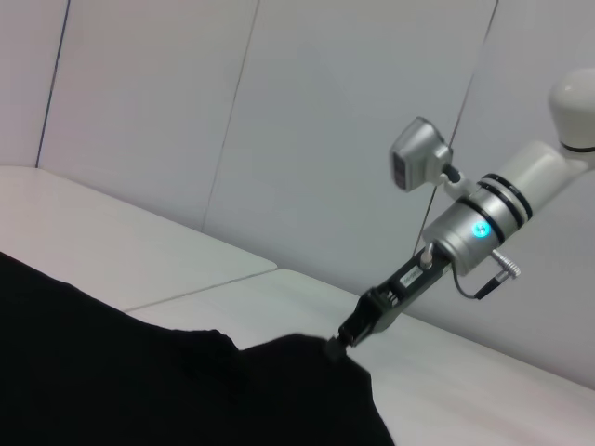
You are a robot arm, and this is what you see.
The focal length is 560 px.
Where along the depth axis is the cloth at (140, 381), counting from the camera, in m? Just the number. 0.447
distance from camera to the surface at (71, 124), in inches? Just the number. 41.6
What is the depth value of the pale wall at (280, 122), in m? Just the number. 0.913
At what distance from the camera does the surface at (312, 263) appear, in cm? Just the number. 91.6
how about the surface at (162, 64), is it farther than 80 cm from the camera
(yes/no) yes
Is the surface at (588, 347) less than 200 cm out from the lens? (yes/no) yes
